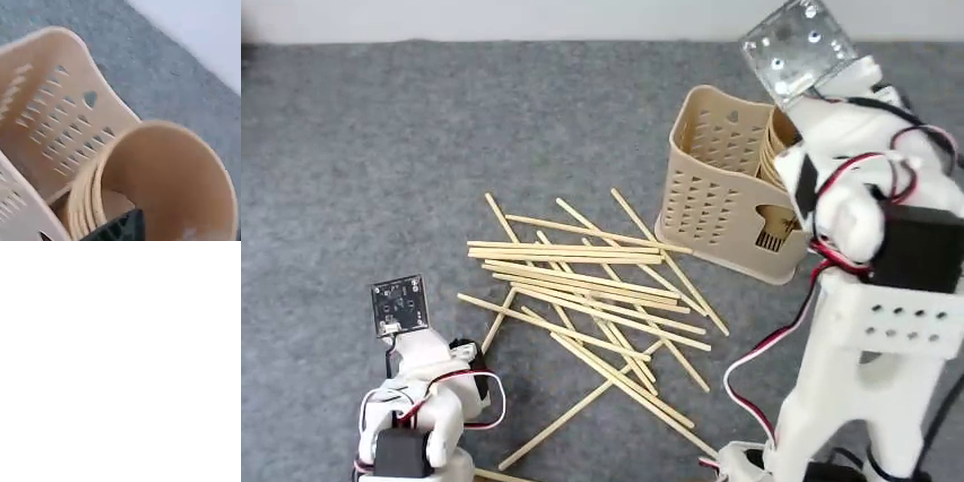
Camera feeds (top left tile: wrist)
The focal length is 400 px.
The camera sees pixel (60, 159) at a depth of 0.351 m.
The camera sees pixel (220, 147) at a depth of 0.474 m.
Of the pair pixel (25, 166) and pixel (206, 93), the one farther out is pixel (206, 93).
